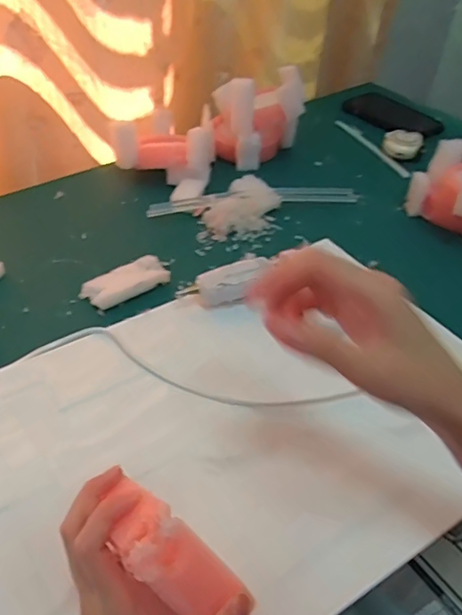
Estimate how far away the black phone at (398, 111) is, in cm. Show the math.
Opposite edges: (352, 97), (435, 135)
Physical size across the view ≈ 14.5 cm
Size in pixels = √((435 − 352)² + (135 − 97)²) = 91 px
Focal length ≈ 530 px
Depth = focal length × physical size / size in pixels = 530 × 14.5 / 91 = 84.5 cm
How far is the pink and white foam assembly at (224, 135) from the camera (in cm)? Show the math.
Opposite edges: (116, 165), (303, 97)
Physical size across the view ≈ 26.8 cm
Size in pixels = √((303 − 116)² + (165 − 97)²) = 199 px
Depth = focal length × physical size / size in pixels = 530 × 26.8 / 199 = 71.4 cm
